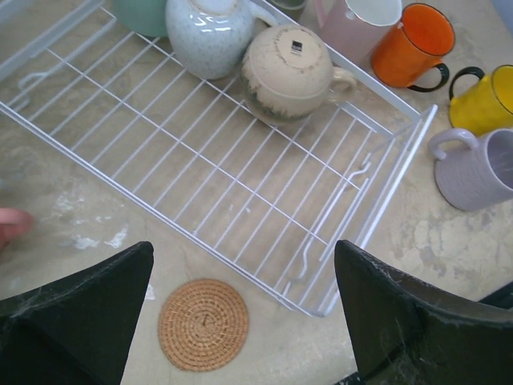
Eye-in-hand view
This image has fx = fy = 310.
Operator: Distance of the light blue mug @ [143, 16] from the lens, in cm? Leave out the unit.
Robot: 35.7
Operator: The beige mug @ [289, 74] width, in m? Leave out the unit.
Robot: 0.097
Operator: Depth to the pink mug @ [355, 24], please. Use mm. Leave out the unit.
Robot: 383
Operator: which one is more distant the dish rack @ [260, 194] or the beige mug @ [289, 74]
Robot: dish rack
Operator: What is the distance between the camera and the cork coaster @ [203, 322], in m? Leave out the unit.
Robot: 0.347
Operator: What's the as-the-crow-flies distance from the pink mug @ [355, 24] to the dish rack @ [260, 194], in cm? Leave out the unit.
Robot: 24.2
